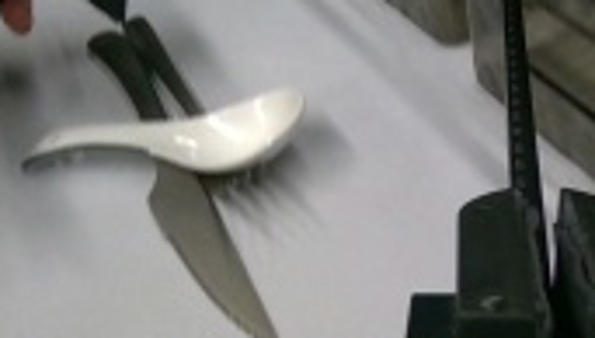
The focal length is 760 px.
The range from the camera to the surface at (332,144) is 0.314 m.
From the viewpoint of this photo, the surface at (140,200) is 0.320 m away.
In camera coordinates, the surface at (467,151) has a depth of 0.288 m.
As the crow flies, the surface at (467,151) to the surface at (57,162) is 0.179 m.
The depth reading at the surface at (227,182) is 0.312 m.
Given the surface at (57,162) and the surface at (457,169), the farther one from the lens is the surface at (57,162).
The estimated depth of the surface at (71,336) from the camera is 0.276 m.
